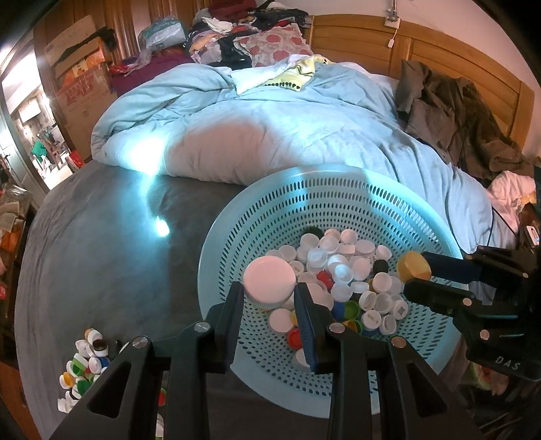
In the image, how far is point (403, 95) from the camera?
1.533 ft

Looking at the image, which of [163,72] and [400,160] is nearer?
[400,160]

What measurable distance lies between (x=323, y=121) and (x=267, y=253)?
42.1 cm

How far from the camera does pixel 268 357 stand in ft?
0.69

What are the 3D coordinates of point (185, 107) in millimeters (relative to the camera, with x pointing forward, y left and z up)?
(674, 329, 506)

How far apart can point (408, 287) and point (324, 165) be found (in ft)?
0.88

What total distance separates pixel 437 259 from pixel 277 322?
220 mm

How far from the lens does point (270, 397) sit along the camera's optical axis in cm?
13.9

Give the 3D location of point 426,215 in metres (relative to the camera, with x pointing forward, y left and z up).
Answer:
(0.255, -0.249, 0.029)

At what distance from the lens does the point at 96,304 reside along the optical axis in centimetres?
30.3

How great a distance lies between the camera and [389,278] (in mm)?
283

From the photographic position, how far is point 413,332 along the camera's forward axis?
21.3 cm

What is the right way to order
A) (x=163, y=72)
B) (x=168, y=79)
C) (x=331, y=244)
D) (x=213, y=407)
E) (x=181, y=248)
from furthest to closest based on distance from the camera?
(x=163, y=72) > (x=168, y=79) > (x=181, y=248) > (x=331, y=244) > (x=213, y=407)

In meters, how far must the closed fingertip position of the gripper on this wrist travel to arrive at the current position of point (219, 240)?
0.15

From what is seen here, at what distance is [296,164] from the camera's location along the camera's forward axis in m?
0.39

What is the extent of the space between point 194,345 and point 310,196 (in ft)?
1.06

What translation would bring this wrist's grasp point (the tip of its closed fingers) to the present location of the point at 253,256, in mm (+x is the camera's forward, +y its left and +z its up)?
(202, 21, -2)

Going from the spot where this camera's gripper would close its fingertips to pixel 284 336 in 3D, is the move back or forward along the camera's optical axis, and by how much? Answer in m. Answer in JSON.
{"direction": "forward", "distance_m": 0.134}

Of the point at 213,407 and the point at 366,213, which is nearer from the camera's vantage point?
the point at 213,407

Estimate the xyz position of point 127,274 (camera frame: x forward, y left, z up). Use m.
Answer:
(0.346, 0.283, -0.083)

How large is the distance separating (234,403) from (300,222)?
31.3 centimetres

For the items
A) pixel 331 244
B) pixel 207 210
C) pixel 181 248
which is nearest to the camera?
pixel 331 244

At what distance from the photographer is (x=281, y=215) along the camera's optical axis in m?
0.35

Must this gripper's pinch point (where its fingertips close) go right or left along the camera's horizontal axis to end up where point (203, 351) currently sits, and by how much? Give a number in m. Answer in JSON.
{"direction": "left", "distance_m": 0.025}

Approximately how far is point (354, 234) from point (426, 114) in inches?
21.68

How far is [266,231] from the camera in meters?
0.34

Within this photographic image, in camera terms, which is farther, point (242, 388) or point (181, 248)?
point (181, 248)
